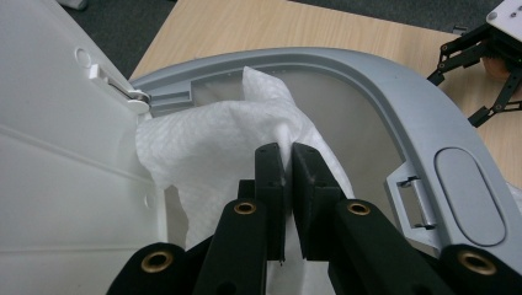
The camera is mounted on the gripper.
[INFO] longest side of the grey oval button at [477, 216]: 4.1 centimeters
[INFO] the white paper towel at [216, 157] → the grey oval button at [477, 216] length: 12.1 centimeters
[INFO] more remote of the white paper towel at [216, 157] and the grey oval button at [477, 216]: The white paper towel
